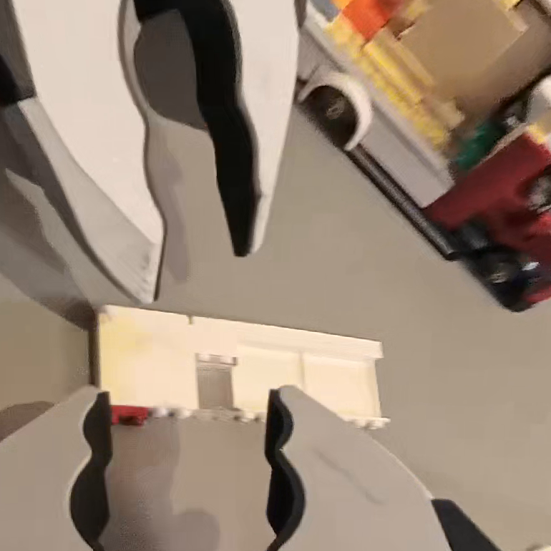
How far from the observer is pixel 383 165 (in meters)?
0.277

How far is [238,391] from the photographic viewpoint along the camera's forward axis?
0.642ft

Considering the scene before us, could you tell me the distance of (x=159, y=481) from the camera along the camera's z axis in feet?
0.552

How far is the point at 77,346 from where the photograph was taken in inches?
6.89

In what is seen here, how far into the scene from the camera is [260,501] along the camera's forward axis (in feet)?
0.604

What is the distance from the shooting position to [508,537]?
23.7cm

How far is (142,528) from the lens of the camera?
0.158 m

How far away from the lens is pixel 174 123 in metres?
0.238
